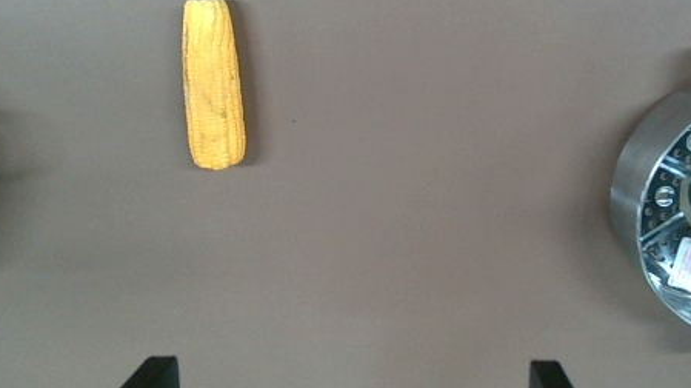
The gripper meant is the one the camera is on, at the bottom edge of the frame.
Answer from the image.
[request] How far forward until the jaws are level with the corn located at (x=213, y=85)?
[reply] 38.4 cm
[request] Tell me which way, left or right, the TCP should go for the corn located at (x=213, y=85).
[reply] Left
